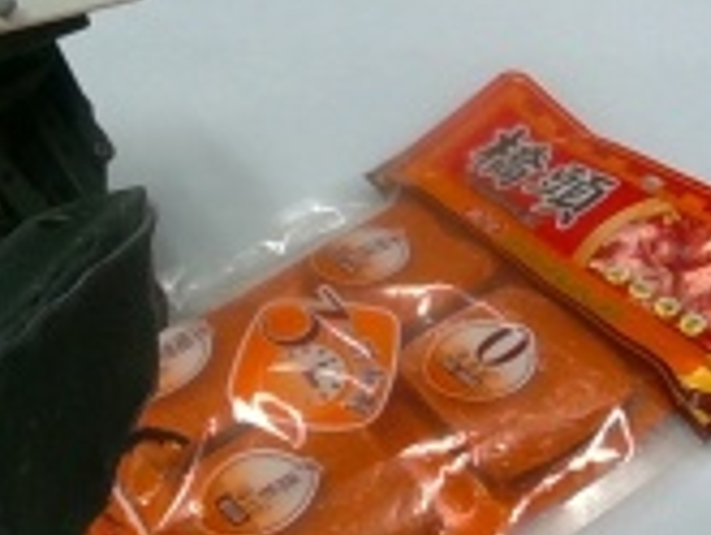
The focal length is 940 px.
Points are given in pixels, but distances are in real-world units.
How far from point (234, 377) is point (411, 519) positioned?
0.242ft

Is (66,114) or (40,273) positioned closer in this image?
(40,273)

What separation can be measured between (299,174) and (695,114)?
185 millimetres

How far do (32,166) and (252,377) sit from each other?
10.3 cm

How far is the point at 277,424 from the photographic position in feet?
0.940

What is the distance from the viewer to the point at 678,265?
326 mm

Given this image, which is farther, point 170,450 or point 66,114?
point 66,114

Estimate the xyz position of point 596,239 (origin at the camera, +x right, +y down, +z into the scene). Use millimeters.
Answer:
(90, -11, 345)

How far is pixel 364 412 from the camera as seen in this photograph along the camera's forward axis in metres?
0.288

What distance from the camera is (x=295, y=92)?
0.478m

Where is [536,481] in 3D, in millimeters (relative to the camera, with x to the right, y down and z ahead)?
(54, 63, 278)

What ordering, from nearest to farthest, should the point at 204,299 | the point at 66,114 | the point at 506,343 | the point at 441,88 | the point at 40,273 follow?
the point at 40,273 → the point at 506,343 → the point at 66,114 → the point at 204,299 → the point at 441,88

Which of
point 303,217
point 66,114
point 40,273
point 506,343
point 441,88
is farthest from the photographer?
point 441,88

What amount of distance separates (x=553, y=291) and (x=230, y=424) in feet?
0.379

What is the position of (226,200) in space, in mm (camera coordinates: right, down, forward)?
(-56, -30, 417)

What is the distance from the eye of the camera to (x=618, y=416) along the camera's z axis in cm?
28.9

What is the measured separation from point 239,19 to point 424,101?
0.154 metres

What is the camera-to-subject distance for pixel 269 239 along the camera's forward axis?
39.1 centimetres

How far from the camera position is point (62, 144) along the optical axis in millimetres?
327

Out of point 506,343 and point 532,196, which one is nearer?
point 506,343

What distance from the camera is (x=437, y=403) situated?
0.289m

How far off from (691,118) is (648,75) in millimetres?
43

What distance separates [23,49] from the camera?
0.292 meters
